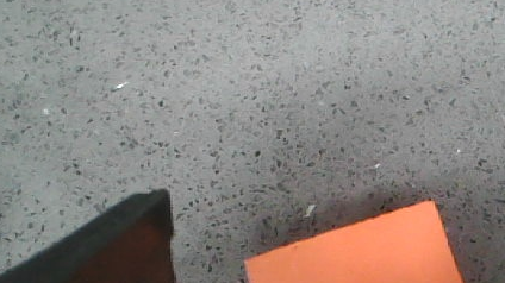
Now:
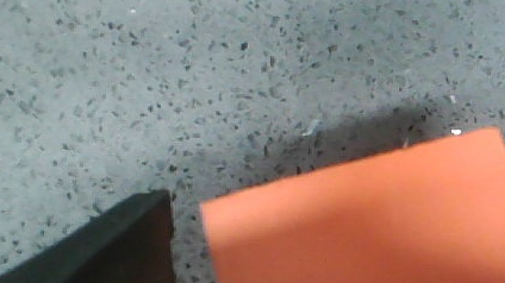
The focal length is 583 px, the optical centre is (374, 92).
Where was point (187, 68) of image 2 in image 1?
[217, 172]
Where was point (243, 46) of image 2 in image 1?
[257, 154]
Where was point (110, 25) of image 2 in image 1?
[160, 144]
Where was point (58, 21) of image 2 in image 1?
[122, 143]
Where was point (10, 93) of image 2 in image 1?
[88, 198]
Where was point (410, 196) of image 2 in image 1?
[379, 248]
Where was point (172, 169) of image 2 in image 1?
[208, 248]
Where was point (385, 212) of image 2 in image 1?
[363, 258]
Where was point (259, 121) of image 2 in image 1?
[270, 209]
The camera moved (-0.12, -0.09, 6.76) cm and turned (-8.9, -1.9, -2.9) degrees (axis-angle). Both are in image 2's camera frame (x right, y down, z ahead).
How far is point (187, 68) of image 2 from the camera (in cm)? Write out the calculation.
In image 1: (217, 172)
Lens distortion: small
Without the rotation = (217, 172) rotated by (8.9, 1.9, 2.9) degrees = (237, 73)
Disparity in x = 237 - 187 = 50 px
Pixels from centre = 237 - 374 = -137 px
Depth = (focal length * move right - pixels from centre * move ahead) / disparity = (583 * (-0.12) - (-137) * 6.76) / 50 = (-69.96 - (-926.12)) / 50 = 856.16 / 50 = 17.1 cm
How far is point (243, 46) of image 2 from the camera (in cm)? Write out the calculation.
In image 1: (257, 154)
Lens distortion: small
Without the rotation = (257, 154) rotated by (8.9, 1.9, 2.9) degrees = (277, 58)
Disparity in x = 277 - 243 = 34 px
Pixels from centre = 277 - 374 = -97 px
Depth = (focal length * move right - pixels from centre * move ahead) / disparity = (583 * (-0.12) - (-97) * 6.76) / 34 = (-69.96 - (-655.72)) / 34 = 585.76 / 34 = 17.2 cm
